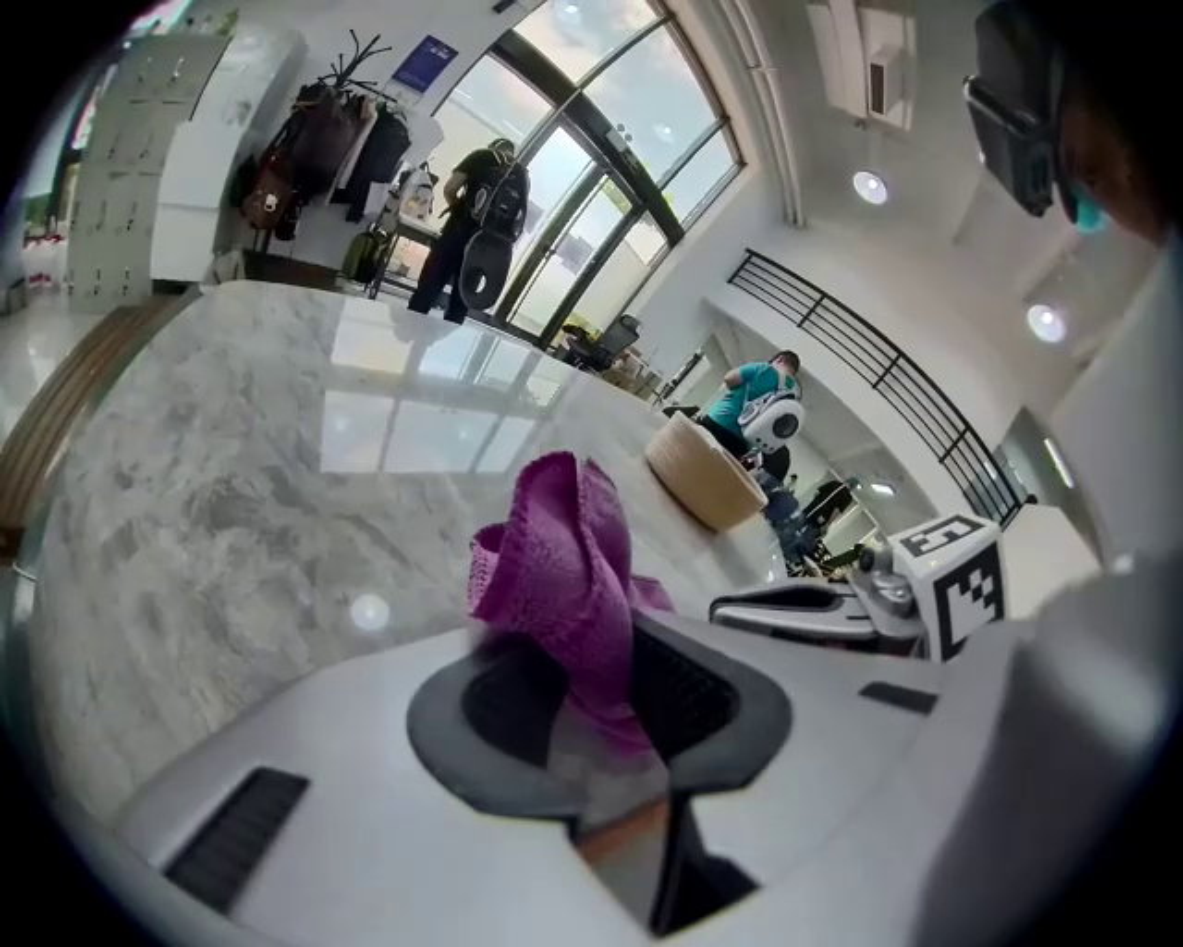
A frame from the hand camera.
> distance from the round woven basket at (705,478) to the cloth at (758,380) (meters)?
roughly 1.790m
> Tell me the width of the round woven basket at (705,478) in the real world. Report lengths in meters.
roughly 0.099m
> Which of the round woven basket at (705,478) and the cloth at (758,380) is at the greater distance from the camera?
the cloth
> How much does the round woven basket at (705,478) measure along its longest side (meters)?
roughly 0.195m
